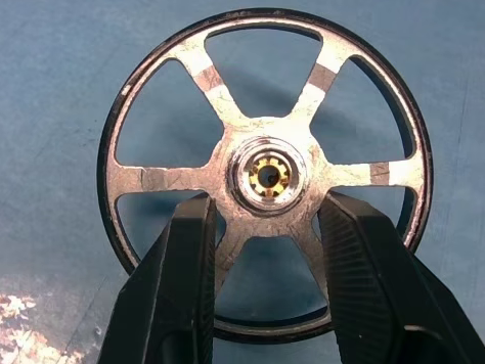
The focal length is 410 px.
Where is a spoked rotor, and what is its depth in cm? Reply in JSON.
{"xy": [269, 175], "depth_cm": 9.8}
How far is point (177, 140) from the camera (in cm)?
15.7
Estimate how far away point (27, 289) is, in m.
0.13
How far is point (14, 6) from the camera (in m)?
0.17
